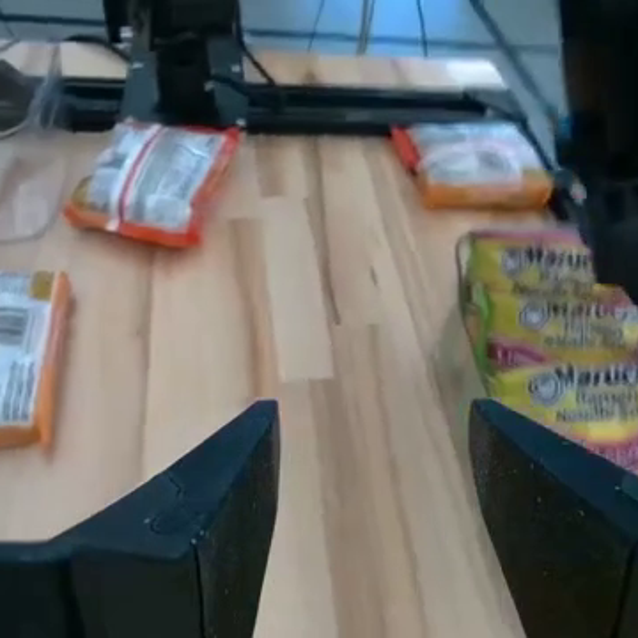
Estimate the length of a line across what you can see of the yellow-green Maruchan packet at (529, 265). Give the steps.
Physical size ≈ 4.2 cm
Opposite edges: (528, 227), (531, 288)
Size in the image = √((531 - 528)² + (288 - 227)²) = 61 px
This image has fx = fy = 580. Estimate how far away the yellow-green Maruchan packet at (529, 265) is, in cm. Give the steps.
Distance from the camera = focal length × physical size / size in the image = 580 × 4.2 / 61 = 39.9 cm
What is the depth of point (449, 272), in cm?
51.4
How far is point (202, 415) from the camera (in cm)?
39.6
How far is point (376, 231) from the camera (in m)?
0.537
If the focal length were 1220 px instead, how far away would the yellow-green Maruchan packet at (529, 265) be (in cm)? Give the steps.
Distance from the camera = focal length × physical size / size in the image = 1220 × 4.2 / 61 = 84.0 cm
